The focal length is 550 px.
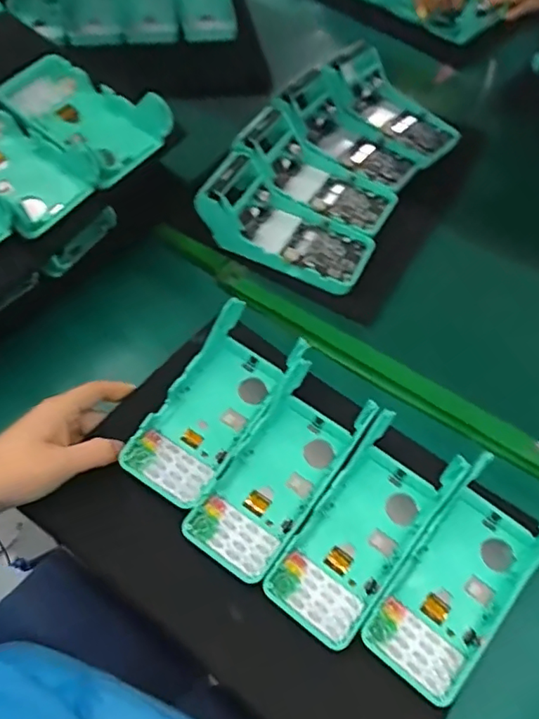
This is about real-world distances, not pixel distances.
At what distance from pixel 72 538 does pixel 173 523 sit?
8.1 centimetres

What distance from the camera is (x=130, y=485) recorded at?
0.427 meters

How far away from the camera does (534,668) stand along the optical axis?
0.457 metres

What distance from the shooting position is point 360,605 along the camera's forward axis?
40.1 cm

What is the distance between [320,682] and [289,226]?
0.424 meters

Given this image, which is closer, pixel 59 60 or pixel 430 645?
pixel 430 645

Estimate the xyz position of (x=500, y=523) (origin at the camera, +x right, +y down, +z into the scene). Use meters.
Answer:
(0.188, 0.133, 0.443)

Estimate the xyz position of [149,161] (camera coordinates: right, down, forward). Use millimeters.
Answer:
(-113, -186, 529)

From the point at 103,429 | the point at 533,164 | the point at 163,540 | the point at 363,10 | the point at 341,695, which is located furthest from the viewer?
the point at 363,10

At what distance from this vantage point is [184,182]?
604 mm

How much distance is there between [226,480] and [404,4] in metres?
0.904

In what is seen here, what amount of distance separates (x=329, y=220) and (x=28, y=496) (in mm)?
395

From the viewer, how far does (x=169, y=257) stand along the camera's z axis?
1.889 ft

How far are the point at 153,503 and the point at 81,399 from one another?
108 mm

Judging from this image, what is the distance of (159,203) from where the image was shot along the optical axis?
0.577 m

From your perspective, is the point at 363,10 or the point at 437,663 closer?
the point at 437,663

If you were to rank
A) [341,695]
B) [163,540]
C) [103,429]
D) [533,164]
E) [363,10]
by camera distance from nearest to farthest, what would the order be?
[341,695], [163,540], [103,429], [533,164], [363,10]

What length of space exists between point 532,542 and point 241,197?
1.334 ft

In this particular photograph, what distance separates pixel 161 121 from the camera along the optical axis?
0.503 metres

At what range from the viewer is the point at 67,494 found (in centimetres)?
41.8

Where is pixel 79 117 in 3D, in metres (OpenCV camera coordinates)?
(-0.180, -0.227, 0.532)

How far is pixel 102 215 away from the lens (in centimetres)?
51.9

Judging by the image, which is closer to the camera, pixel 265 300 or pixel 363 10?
pixel 265 300
